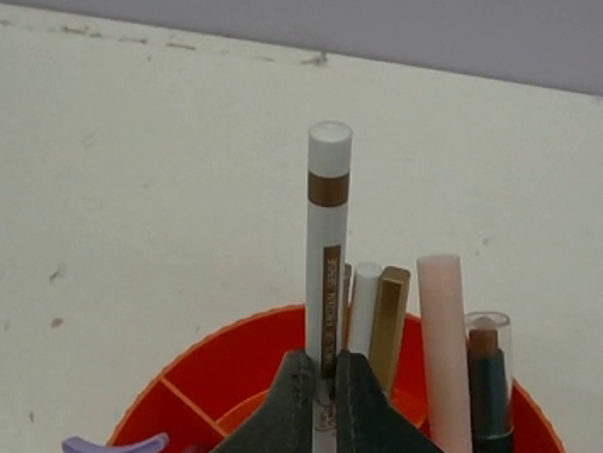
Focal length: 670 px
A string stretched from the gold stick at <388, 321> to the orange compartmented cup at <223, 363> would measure 0.08 meters.
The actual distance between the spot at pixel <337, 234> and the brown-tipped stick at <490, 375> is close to 0.11 meters.
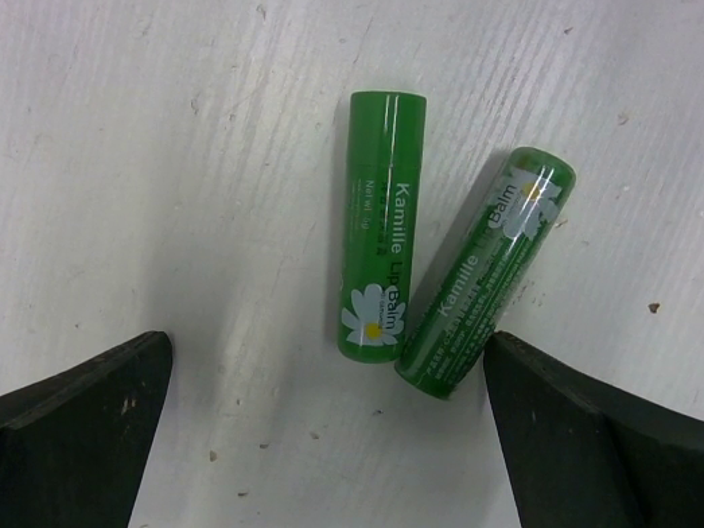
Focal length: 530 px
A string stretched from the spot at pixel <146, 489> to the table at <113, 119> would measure 0.11 meters.
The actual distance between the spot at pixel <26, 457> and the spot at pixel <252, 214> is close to 0.08 meters.
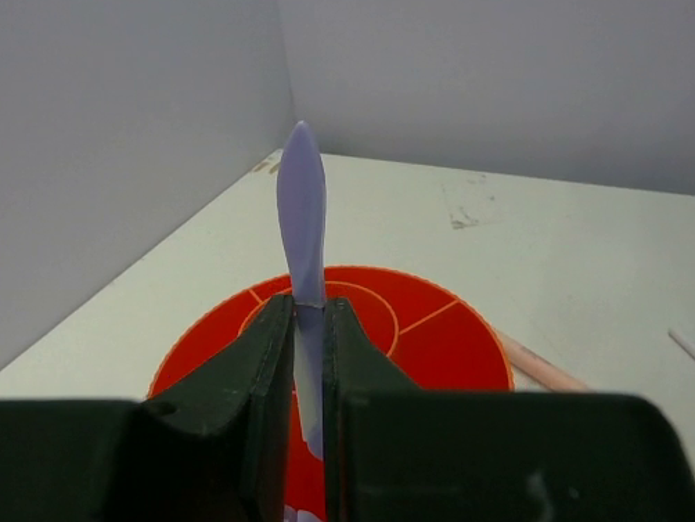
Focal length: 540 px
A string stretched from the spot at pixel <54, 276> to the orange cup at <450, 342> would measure 0.31 meters.
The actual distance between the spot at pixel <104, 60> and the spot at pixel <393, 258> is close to 0.27 meters.
